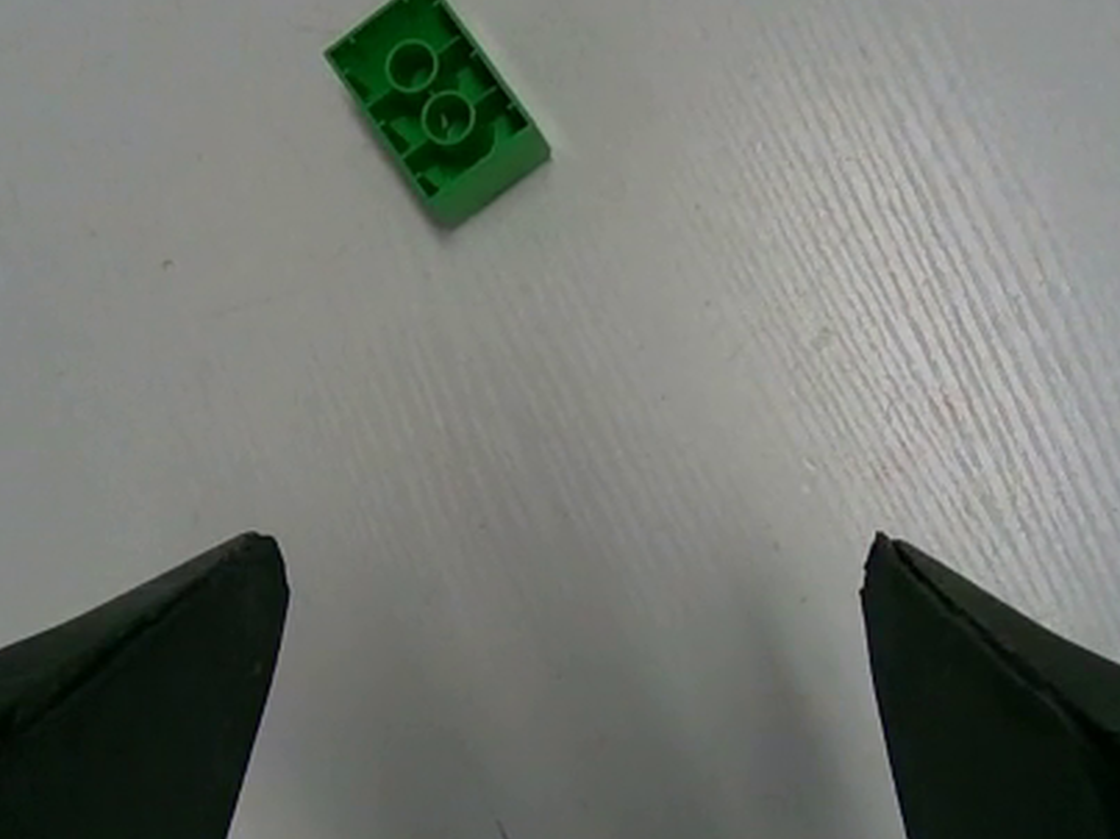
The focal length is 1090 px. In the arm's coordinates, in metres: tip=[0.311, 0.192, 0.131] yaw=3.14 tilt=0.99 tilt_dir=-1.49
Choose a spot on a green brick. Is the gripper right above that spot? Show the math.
Green brick: at (459, 134)
Spot straight below the gripper: (652, 559)
Offset right in the picture ≈ -0.046 m
Offset up in the picture ≈ 0.103 m
Picture right, in the arm's axes = (cos(yaw), sin(yaw)) = (cos(3.14), sin(3.14)) = (-1.000, 0.002)
Picture up, in the arm's axes = (-sin(yaw), cos(yaw)) = (-0.002, -1.000)
Move = offset right * picture right + offset up * picture up = -0.046 * (-1.000, 0.002) + 0.103 * (-0.002, -1.000) = (0.046, -0.103) m
Goal = tip + move = (0.311, 0.192) + (0.046, -0.103) = (0.357, 0.089) m
Distance to move = sqrt(0.046^2 + (-0.103)^2) = 0.113 m
Lined up (within 0.02 m)? 0.113 >= 0.02, so no
